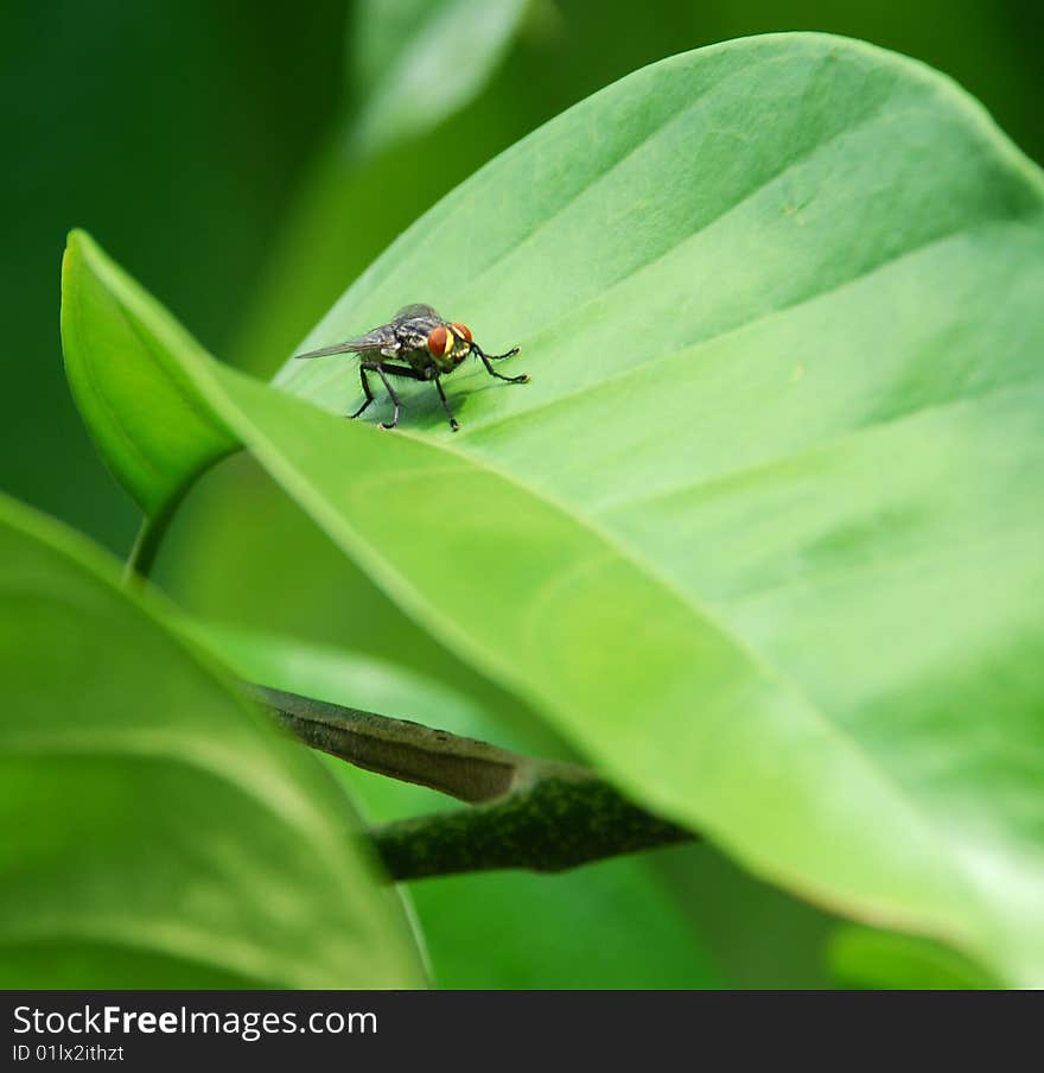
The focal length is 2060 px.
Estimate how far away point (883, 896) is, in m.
0.079
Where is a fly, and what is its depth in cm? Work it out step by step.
Location: (415, 355)
Endpoints: (294, 355), (517, 350)
Size in the image = √((517 - 294)² + (355 - 350)²) = 223 px
Physical size ≈ 1.4 cm
Depth = focal length · physical size / size in the image = 2060 · 1.4 / 223 = 12.9 cm
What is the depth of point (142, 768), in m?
0.082
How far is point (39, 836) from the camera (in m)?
0.084
